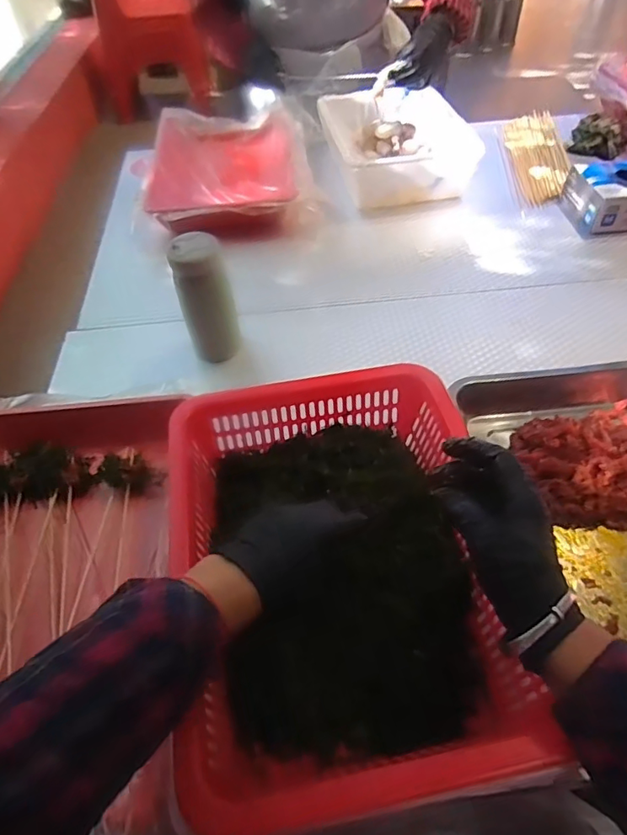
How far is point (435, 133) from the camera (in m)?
0.96
